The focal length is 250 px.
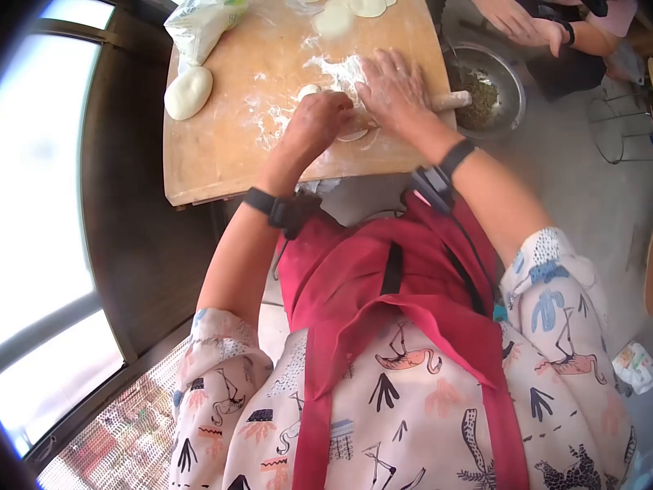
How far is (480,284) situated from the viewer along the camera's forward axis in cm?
34.8

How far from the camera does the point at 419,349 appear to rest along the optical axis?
0.630 ft

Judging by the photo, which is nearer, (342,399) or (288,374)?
(342,399)

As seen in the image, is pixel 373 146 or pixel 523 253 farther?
pixel 373 146

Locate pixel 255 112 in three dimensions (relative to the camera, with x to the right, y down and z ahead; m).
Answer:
(-0.136, -0.245, 0.406)

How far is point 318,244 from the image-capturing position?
1.629ft

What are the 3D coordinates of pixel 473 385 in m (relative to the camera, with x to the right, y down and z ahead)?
(0.111, 0.109, 0.146)

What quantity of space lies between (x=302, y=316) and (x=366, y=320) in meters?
0.194

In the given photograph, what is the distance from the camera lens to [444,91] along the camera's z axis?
0.322 m

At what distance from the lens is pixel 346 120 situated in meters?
0.347

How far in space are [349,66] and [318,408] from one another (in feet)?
1.559

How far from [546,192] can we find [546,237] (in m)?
1.797

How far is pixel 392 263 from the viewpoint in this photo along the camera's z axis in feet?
1.211

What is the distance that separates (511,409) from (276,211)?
0.963ft

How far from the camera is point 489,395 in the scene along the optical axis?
0.131 m

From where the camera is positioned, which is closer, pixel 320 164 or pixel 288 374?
pixel 288 374

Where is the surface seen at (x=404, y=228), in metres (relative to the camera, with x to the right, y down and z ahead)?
(0.149, -0.032, 0.466)

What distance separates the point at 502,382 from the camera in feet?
0.448

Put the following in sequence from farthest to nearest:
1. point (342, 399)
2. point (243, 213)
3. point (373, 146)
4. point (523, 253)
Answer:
point (373, 146), point (243, 213), point (523, 253), point (342, 399)

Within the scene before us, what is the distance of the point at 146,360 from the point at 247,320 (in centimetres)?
57.7

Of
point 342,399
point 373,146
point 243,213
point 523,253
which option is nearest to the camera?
point 342,399

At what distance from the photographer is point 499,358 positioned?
0.543 feet

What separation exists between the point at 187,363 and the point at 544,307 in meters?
0.330
